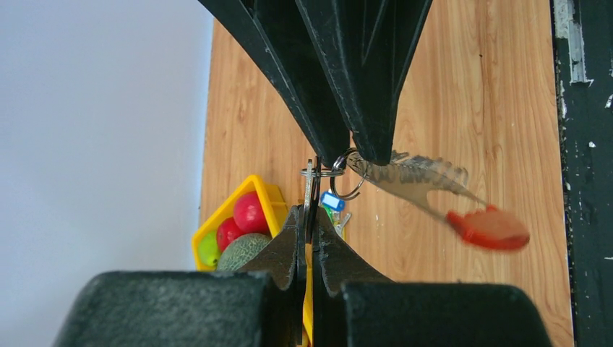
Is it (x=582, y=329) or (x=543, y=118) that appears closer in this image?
(x=582, y=329)

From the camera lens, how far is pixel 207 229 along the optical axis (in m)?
0.631

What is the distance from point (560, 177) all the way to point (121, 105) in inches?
30.54

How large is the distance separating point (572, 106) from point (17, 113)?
2.706 ft

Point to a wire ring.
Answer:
[347, 196]

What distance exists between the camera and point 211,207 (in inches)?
29.01

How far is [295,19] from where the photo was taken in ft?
0.387

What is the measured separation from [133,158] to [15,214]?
8.64 inches

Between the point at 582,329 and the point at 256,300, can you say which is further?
the point at 582,329

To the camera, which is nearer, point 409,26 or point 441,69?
point 409,26

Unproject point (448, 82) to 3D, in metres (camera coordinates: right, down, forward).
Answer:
(0.174, -0.121, 0.397)

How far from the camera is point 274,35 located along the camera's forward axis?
11.4cm

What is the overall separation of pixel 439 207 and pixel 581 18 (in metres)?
0.241

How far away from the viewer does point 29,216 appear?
0.558m

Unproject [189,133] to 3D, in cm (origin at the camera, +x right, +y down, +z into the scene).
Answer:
(-31.0, -10.9, 79.0)

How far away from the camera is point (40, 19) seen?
0.583 meters

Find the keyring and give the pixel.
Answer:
(491, 228)

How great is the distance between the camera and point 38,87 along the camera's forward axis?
576 millimetres

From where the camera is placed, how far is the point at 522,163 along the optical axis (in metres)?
0.334
